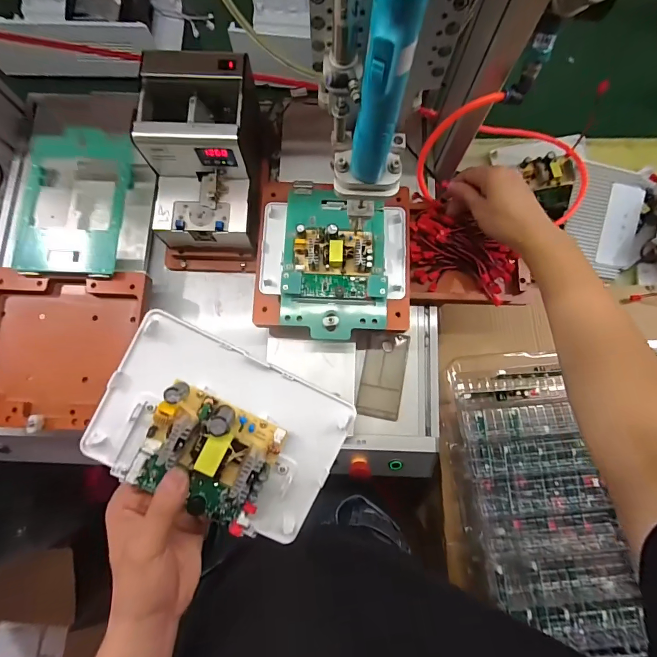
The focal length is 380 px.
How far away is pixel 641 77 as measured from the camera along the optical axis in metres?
0.859

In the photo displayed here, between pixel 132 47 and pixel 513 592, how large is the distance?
3.385 ft

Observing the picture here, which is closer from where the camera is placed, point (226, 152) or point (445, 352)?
point (226, 152)

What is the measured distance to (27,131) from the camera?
24.01 inches

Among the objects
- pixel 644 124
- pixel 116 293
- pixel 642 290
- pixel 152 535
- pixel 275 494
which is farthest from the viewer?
pixel 644 124

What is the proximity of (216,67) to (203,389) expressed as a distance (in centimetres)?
38.9

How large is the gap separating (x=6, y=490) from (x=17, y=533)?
9.7 cm

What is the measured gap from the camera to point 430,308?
21.56 inches

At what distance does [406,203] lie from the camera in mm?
507

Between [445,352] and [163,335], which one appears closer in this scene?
[163,335]

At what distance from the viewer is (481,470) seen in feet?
1.634

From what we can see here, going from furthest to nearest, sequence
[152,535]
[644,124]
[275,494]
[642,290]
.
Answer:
[644,124] > [642,290] > [275,494] > [152,535]

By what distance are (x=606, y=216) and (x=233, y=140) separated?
62.6 centimetres

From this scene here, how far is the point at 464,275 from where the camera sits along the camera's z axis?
21.14 inches

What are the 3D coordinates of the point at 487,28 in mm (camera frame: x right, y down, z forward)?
(161, -303, 381)

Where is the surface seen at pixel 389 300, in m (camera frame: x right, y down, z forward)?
(0.078, -0.035, 0.483)

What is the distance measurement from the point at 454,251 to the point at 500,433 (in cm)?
25.7

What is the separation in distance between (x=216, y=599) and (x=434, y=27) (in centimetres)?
56.3

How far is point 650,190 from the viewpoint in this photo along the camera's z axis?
67.2cm

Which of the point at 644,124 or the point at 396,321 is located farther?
the point at 644,124

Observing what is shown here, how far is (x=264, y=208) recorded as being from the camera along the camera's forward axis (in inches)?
19.78

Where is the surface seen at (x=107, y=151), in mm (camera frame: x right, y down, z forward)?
(-296, -237, 504)

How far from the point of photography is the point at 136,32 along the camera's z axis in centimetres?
66.5
